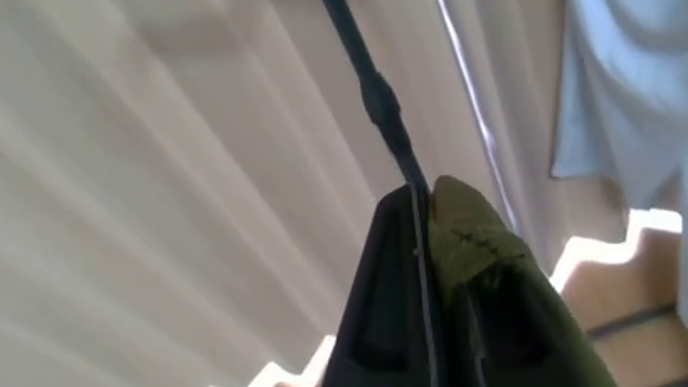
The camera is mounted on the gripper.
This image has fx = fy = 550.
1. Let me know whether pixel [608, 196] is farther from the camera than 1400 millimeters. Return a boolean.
false
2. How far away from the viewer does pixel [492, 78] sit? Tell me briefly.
Pixel [492, 78] sits 757 millimeters from the camera.
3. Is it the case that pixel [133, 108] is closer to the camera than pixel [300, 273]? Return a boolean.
true
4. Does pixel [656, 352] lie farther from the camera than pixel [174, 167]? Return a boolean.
true
